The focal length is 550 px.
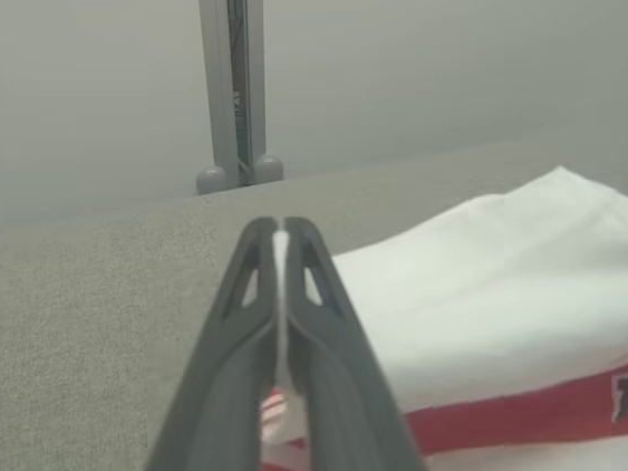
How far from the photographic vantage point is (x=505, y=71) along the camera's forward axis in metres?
0.758

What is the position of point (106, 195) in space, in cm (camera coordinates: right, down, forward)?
(-25.2, -4.7, 66.1)

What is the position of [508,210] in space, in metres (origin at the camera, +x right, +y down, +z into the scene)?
(0.051, -0.007, 0.150)

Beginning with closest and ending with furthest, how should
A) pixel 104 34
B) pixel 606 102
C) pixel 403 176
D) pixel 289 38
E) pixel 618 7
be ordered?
1. pixel 403 176
2. pixel 104 34
3. pixel 289 38
4. pixel 618 7
5. pixel 606 102

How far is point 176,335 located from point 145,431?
0.054m

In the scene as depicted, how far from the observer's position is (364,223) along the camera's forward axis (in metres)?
0.362

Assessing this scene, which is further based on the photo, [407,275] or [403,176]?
[403,176]

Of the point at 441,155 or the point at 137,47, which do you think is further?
the point at 137,47

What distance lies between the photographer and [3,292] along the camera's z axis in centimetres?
31.2

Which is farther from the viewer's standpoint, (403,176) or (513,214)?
(403,176)

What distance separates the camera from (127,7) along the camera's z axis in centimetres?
54.2

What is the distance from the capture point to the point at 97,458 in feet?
0.738

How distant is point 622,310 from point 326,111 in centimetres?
59.0

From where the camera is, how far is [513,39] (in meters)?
0.732

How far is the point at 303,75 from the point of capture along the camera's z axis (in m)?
0.667

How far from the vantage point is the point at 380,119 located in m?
0.741

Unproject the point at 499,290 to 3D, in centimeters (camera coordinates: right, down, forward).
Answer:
(4.5, 1.3, 14.0)

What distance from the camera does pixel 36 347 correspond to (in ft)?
0.896

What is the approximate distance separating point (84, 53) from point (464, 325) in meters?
0.546

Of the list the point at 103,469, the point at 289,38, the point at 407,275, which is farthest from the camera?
the point at 289,38

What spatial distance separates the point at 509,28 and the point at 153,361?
2.146 ft

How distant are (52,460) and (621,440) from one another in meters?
0.218

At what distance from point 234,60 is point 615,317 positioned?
56.5cm
